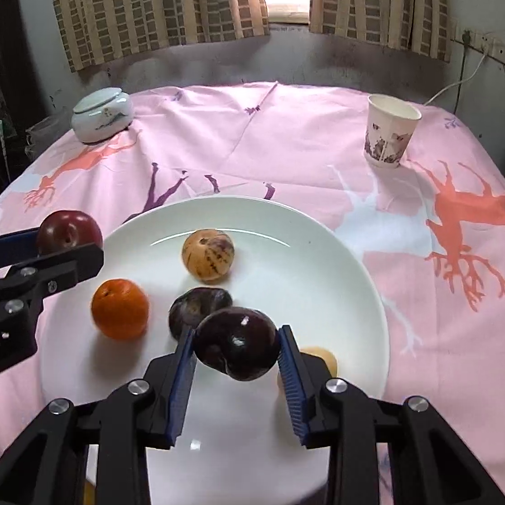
<question>If the big orange near (x=120, y=306) and the deep yellow fruit near (x=208, y=251) swapped places, which way would the deep yellow fruit near (x=208, y=251) have to move across the image, right or left?</question>
<answer>left</answer>
<question>Which of the deep yellow fruit near (x=208, y=251) or the dark purple fruit near (x=236, y=340) could a straight wire from the camera reach using the shorter length?</question>
<answer>the dark purple fruit</answer>
<question>Using a camera frame where z increases straight out from the lens, is the z value of the deep yellow fruit near (x=208, y=251) smaller than that of the dark purple fruit near (x=236, y=340)?</question>
<answer>no</answer>
